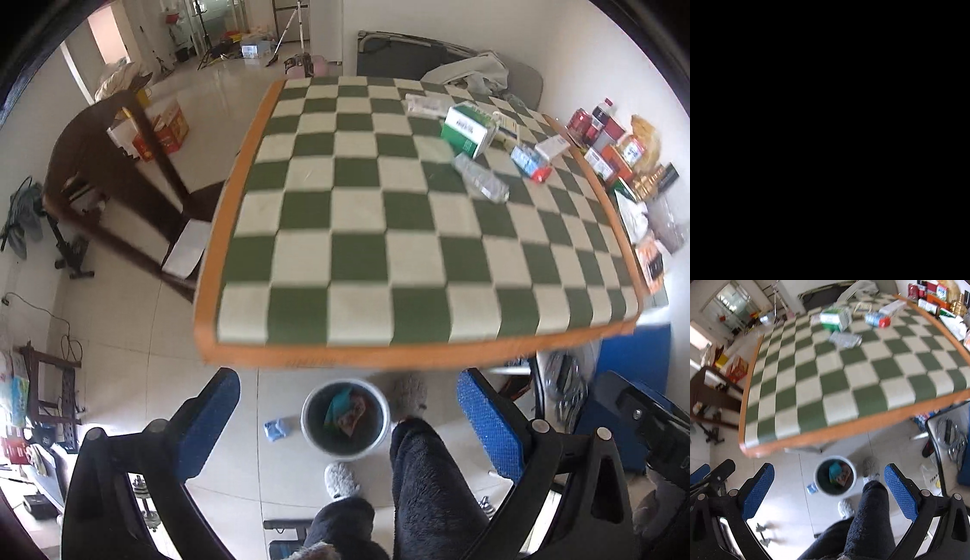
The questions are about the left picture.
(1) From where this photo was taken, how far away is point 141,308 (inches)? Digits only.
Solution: 41.1
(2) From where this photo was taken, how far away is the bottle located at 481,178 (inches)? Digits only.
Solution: 15.4
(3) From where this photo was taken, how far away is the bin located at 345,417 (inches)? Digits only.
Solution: 32.4
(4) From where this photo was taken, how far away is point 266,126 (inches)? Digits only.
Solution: 17.4
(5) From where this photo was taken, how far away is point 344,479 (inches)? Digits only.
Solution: 30.0
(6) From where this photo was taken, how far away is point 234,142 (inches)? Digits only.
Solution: 56.4
